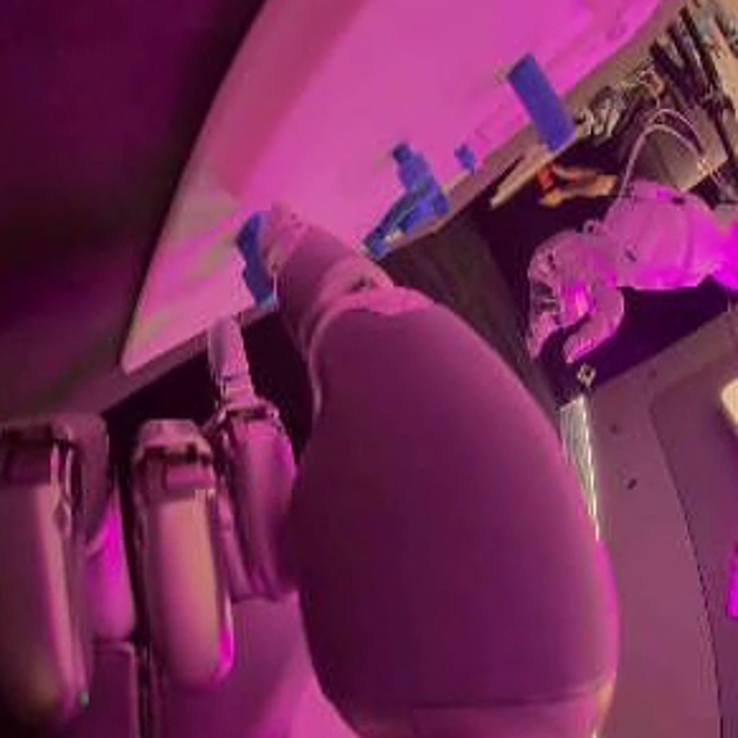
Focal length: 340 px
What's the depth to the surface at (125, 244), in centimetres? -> About 9.1 cm
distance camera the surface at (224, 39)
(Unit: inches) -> About 2.5 in
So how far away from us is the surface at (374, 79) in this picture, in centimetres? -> About 7.9 cm
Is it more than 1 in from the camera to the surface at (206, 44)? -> Yep
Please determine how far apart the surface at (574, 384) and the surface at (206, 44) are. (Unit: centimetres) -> About 289.1 cm
